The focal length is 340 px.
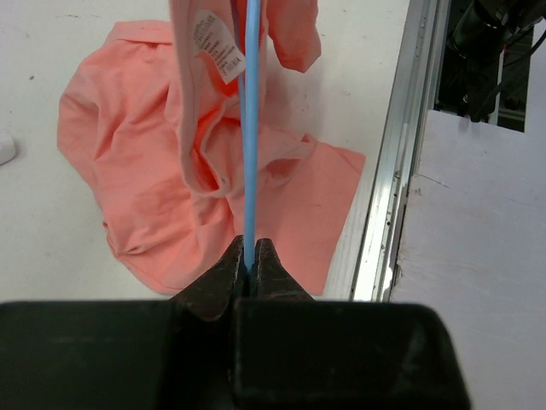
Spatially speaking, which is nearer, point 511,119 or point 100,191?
point 100,191

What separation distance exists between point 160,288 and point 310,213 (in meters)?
0.188

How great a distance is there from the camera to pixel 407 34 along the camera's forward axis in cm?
45.6

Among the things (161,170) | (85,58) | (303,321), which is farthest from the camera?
(85,58)

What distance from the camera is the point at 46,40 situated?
0.475 metres

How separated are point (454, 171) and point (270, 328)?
16.96 inches

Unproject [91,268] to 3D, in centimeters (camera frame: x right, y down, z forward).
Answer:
(-20.3, 7.0, 38.5)

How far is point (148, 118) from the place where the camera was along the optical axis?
0.414m

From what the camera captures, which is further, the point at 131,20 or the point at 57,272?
the point at 131,20

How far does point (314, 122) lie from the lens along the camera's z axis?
0.424 metres

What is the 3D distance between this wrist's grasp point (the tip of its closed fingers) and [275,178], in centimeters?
25.2

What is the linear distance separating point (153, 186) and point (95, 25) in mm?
284

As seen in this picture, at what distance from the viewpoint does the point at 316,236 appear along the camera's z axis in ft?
1.251

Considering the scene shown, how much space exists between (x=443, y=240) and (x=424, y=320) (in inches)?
15.31

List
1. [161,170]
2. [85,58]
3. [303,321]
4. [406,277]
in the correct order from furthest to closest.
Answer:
1. [85,58]
2. [161,170]
3. [406,277]
4. [303,321]

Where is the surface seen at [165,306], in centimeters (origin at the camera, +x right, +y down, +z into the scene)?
(-1.2, 1.2, 4.1)

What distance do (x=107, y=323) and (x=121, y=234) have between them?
1.183ft

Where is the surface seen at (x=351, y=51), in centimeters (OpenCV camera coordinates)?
(11.4, -21.1, 45.0)

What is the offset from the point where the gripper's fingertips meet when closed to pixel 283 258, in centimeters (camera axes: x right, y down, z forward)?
(2.4, 3.9, 22.5)

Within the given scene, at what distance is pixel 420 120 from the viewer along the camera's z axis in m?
0.421

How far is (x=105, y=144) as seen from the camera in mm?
405

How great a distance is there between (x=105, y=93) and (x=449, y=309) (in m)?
0.470

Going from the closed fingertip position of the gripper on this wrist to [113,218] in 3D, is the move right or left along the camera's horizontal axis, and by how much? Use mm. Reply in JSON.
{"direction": "left", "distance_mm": 164}

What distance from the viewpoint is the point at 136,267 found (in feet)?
1.238

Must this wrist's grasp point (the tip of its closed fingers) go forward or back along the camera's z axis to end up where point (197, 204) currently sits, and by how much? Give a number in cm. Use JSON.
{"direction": "forward", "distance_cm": 21.5}

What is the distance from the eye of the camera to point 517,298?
358mm
